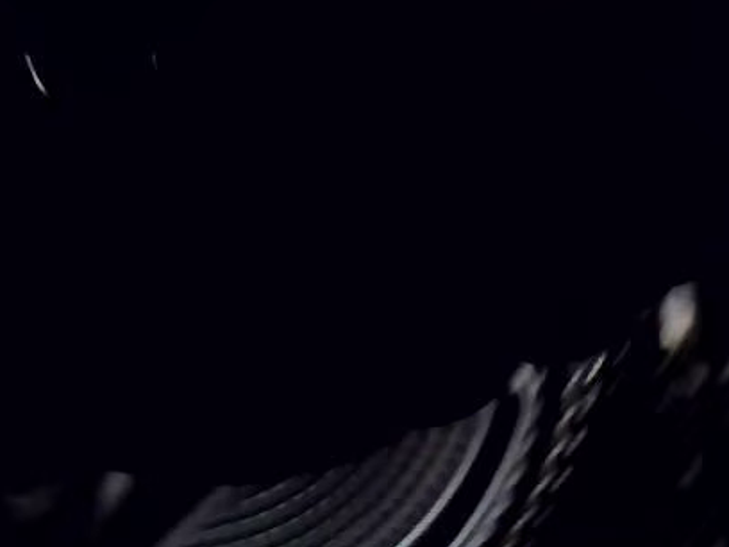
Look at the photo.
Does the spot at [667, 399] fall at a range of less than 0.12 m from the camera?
Yes.
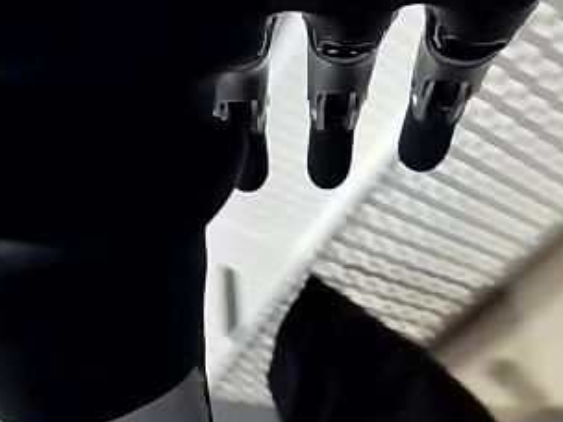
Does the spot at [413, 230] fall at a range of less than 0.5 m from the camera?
Yes.
